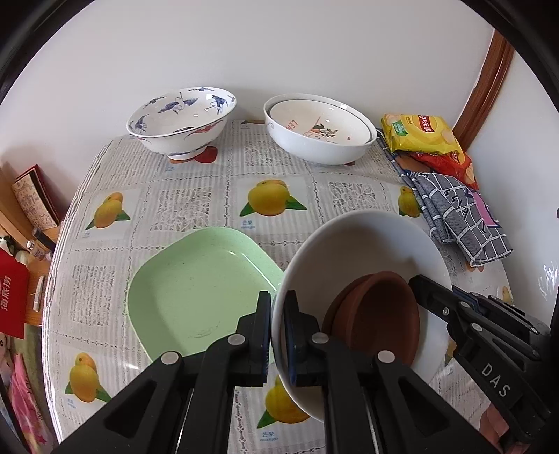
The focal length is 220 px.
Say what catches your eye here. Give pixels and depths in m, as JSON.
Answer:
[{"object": "white bowl", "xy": [353, 244], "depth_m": 0.127}, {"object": "fruit-print tablecloth", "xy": [182, 206], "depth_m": 0.265}, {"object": "light green square plate", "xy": [196, 293], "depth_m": 0.200}, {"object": "blue-patterned bowl", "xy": [182, 119], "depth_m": 0.330}, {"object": "folded grey checked cloth", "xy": [458, 217], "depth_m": 0.248}]

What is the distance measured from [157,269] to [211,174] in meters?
0.171

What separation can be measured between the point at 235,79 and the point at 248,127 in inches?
4.30

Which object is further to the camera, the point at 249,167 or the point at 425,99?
the point at 425,99

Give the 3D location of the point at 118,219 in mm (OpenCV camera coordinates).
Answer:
(-225, -34, 245)

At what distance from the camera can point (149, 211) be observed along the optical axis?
0.256 metres

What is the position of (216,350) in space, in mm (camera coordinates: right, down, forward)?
(-22, 39, 69)

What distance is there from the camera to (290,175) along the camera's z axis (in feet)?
1.023

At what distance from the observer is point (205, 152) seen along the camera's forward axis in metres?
0.329

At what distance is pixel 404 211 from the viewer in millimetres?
311

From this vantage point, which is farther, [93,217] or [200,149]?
[200,149]

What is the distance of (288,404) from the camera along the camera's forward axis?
0.166m

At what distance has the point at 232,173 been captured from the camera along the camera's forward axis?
0.999 ft

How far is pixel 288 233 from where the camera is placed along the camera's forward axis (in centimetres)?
26.2

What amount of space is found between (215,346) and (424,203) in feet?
1.272

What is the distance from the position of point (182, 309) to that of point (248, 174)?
0.690 feet

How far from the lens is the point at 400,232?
0.120 metres

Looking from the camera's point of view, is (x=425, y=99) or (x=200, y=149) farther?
(x=425, y=99)
